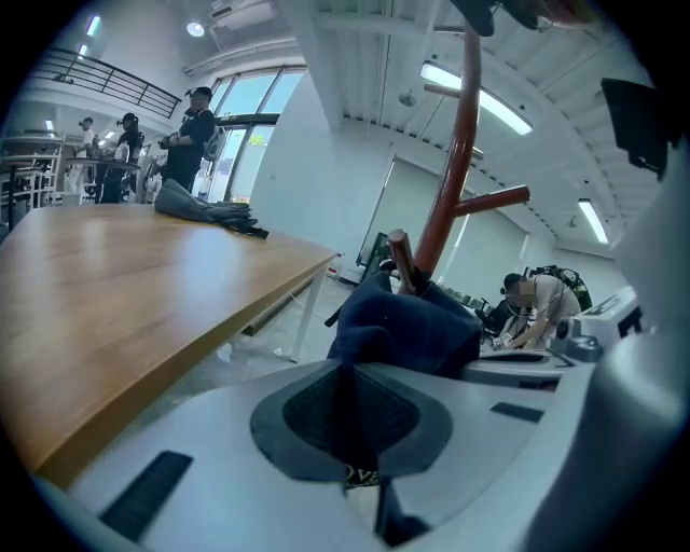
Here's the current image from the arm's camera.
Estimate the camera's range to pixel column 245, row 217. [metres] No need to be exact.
0.69m
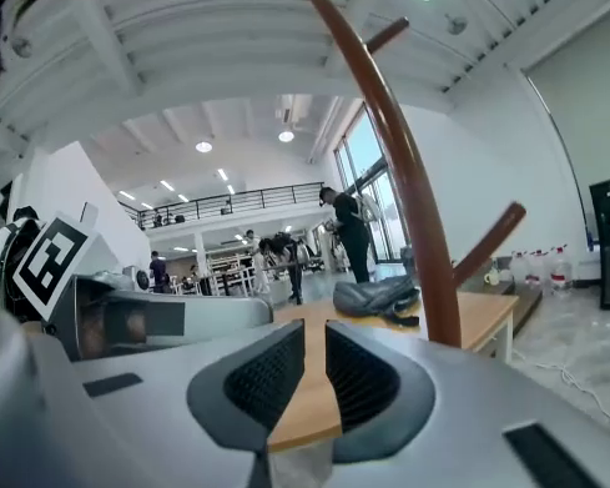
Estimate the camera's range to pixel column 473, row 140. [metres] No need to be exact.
1.81m
